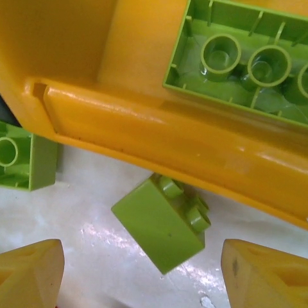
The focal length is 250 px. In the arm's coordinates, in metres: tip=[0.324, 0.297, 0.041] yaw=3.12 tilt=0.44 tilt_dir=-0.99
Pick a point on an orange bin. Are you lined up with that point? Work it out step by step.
Orange bin: pixel (148, 128)
Going straight down, the gripper lands at: (143, 252)
Gap right in the picture ~ 0.005 m
Gap up in the picture ~ 0.045 m
Picture right, in the arm's axes = (cos(yaw), sin(yaw)) = (cos(3.12), sin(3.12)) = (-1.000, 0.022)
Picture up, in the arm's axes = (-sin(yaw), cos(yaw)) = (-0.022, -1.000)
Move = gap right * picture right + gap up * picture up = 0.005 * (-1.000, 0.022) + 0.045 * (-0.022, -1.000) = (-0.006, -0.045) m
Target = tip + move = (0.324, 0.297) + (-0.006, -0.045) = (0.318, 0.252) m
Distance to move = sqrt((-0.006)**2 + (-0.045)**2) = 0.045 m
Lined up (within 0.02 m)? 0.045 >= 0.02, so no
